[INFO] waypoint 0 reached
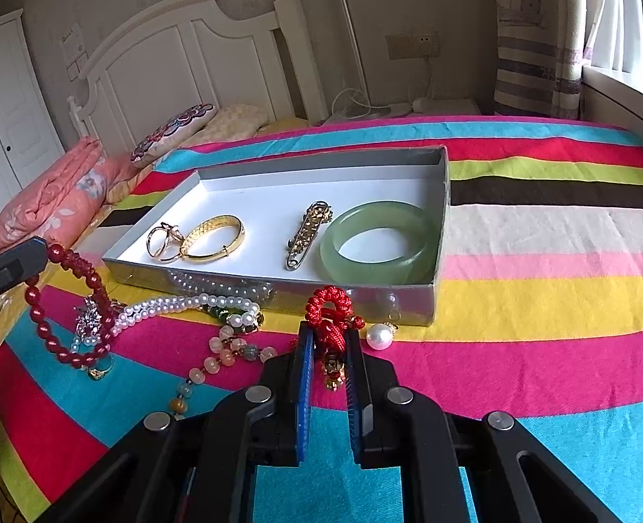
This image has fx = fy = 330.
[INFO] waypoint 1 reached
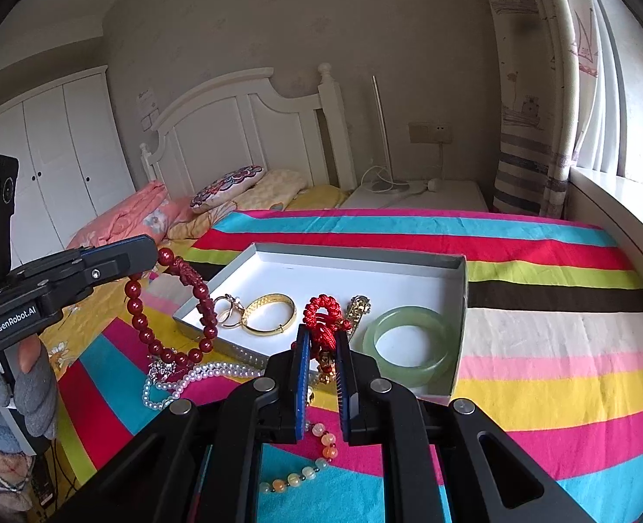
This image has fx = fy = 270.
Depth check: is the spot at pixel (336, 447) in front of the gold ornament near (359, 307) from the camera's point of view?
Yes
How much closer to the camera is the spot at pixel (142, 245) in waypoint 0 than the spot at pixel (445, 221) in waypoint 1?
9.6 cm
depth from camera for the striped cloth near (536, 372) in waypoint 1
15.4 cm
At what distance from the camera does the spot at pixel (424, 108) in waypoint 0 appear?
87.9 cm
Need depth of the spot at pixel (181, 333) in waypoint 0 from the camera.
20.9 cm
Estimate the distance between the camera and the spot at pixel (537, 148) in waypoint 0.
28.8 cm
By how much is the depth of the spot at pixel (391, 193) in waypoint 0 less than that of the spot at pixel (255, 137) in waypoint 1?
93.4 cm
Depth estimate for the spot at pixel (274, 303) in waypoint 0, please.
19.7 cm
